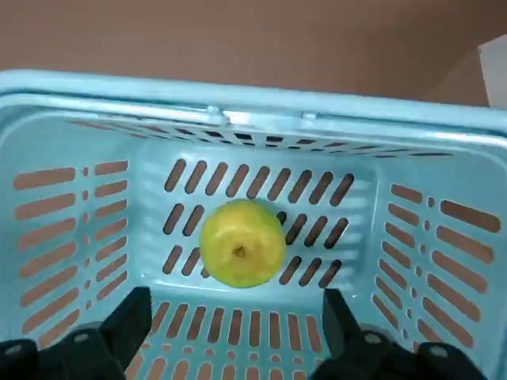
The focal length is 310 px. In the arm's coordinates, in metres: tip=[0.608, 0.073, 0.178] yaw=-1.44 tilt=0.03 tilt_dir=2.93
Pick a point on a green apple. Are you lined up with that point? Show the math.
Green apple: pixel (241, 242)
Spot straight below the gripper: (248, 232)
Error right in the image ≈ -0.006 m
Error up in the image ≈ -0.008 m
Image right, in the arm's axes = (cos(yaw), sin(yaw)) = (cos(-1.44), sin(-1.44)) = (0.130, -0.991)
Image up, in the arm's axes = (-sin(yaw), cos(yaw)) = (0.991, 0.130)
Move = error right · image right + error up · image up = -0.006 · (0.130, -0.991) + (-0.008) · (0.991, 0.130) = (-0.009, 0.005) m
New position = tip + move = (0.608, 0.073) + (-0.009, 0.005) = (0.599, 0.078) m
Length of the move = √((-0.009)² + 0.005²) = 0.010 m
Lined up (within 0.02 m)? 0.010 < 0.02, so yes
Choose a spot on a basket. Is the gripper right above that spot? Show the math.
Basket: pixel (444, 254)
Spot straight below the gripper: (248, 232)
Error right in the image ≈ 0.144 m
Error up in the image ≈ -0.004 m
Image right, in the arm's axes = (cos(yaw), sin(yaw)) = (cos(-1.44), sin(-1.44)) = (0.130, -0.991)
Image up, in the arm's axes = (-sin(yaw), cos(yaw)) = (0.991, 0.130)
Move = error right · image right + error up · image up = 0.144 · (0.130, -0.991) + (-0.004) · (0.991, 0.130) = (0.015, -0.143) m
New position = tip + move = (0.608, 0.073) + (0.015, -0.143) = (0.623, -0.070) m
Length of the move = √(0.015² + (-0.143)²) = 0.144 m
Lined up (within 0.02 m)? 0.144 ≥ 0.02, so no
